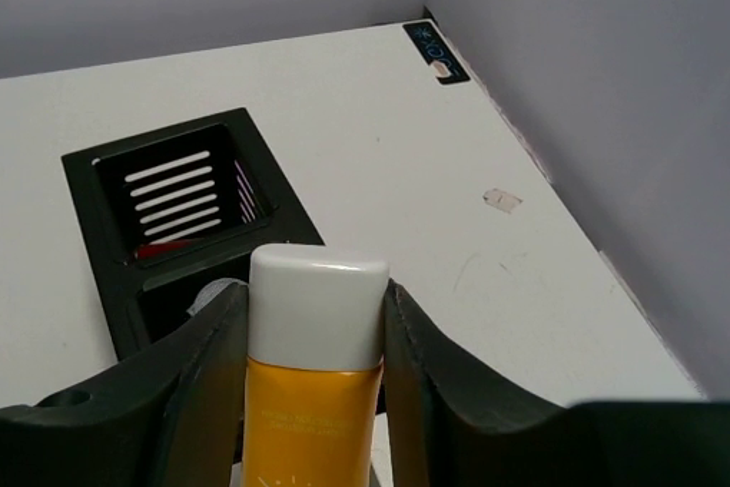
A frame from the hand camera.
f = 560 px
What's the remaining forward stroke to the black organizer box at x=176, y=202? Still 6.2 inches.
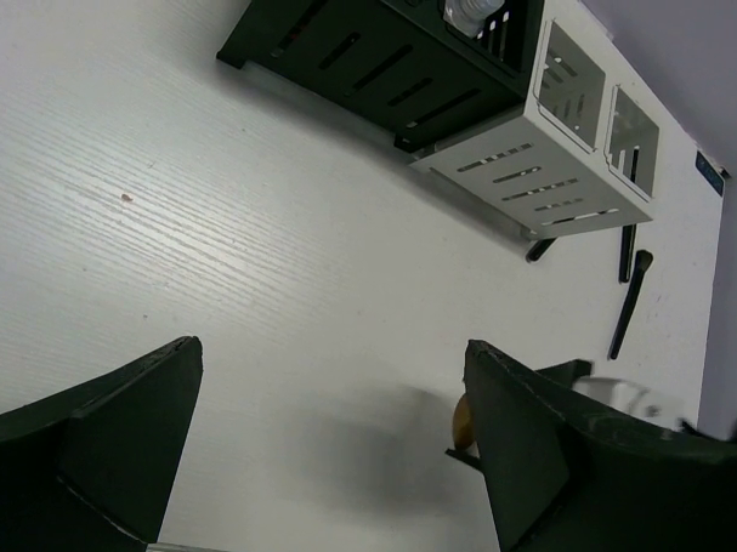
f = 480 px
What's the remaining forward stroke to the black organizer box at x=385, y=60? Still 9.6 inches.
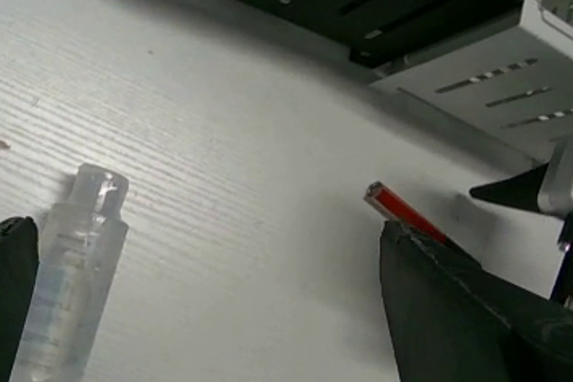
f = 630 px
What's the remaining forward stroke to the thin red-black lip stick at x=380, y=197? Still 6.7 inches.
